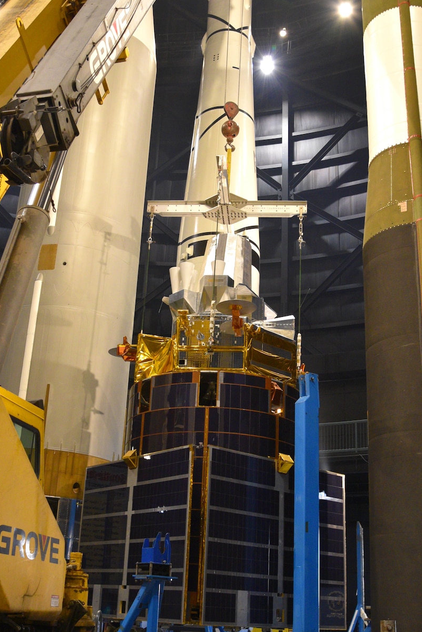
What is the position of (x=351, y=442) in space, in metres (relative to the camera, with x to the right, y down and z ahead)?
(5.38, 4.85, 26.44)

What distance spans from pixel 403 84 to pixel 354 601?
2072 centimetres

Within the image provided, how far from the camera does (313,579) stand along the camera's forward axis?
970cm

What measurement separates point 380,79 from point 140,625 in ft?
36.2

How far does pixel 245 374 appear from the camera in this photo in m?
11.7

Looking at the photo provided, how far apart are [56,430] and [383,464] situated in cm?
670

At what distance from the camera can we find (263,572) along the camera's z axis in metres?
10.5

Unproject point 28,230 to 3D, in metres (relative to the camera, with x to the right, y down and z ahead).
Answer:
(-1.82, -0.85, 6.83)

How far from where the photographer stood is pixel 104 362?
1538cm

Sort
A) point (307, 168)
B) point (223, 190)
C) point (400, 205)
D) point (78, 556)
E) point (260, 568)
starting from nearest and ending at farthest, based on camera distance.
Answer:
point (78, 556) < point (260, 568) < point (400, 205) < point (223, 190) < point (307, 168)

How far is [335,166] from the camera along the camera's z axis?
31.1m

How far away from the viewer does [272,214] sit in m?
16.2

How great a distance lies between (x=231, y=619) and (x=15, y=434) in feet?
22.7

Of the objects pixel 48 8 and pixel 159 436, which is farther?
pixel 159 436

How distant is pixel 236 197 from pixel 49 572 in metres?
12.0

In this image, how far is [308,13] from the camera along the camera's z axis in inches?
1093

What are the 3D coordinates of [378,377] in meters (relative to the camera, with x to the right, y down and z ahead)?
(2.92, 1.07, 12.04)

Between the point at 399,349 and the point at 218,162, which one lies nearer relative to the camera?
the point at 399,349

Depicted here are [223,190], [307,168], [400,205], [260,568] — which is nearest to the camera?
[260,568]

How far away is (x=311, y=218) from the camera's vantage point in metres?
30.7

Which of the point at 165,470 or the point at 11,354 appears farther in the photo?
the point at 11,354

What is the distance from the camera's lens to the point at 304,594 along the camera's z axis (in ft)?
31.4

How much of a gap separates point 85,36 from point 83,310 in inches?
390
